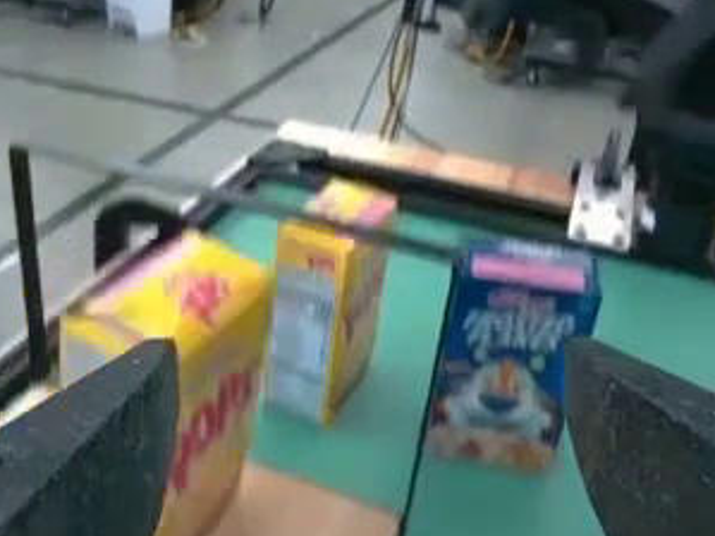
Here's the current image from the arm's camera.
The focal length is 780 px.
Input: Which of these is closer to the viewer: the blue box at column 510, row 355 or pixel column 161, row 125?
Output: blue box at column 510, row 355
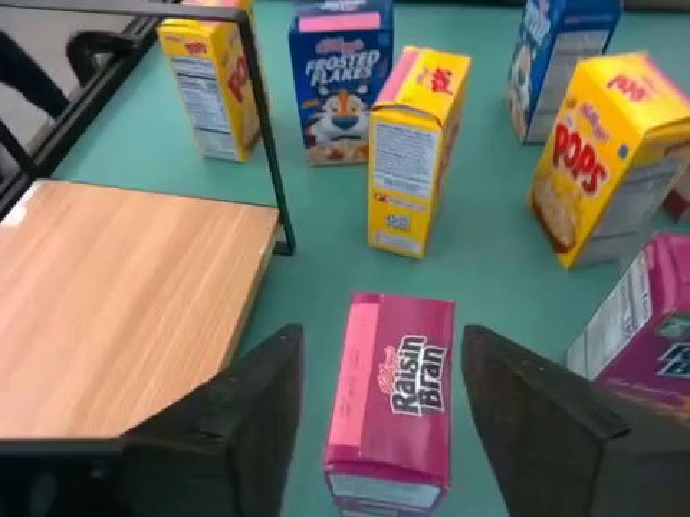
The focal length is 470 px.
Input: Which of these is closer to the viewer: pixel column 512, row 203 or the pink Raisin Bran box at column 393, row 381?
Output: pink Raisin Bran box at column 393, row 381
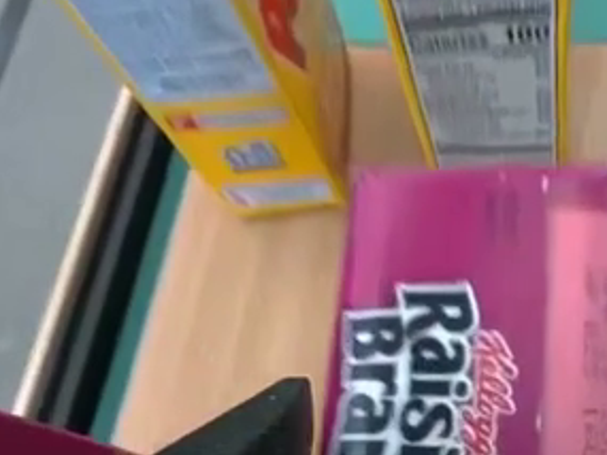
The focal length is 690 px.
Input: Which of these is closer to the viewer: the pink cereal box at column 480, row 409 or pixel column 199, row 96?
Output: pink cereal box at column 480, row 409
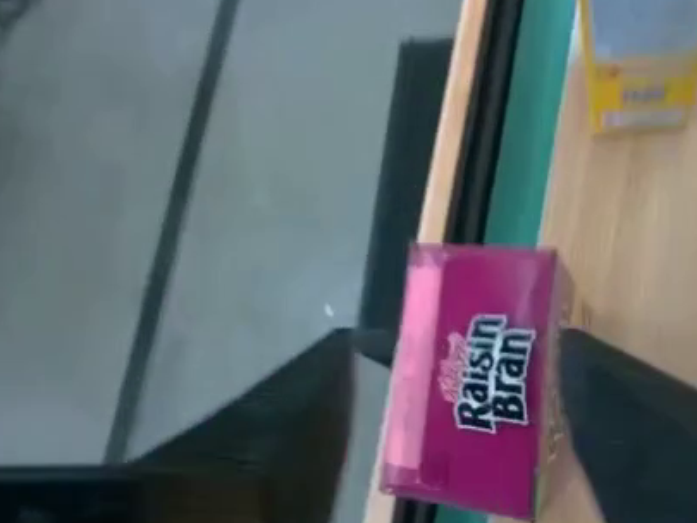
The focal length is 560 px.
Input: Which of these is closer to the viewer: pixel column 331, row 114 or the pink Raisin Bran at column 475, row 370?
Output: pink Raisin Bran at column 475, row 370
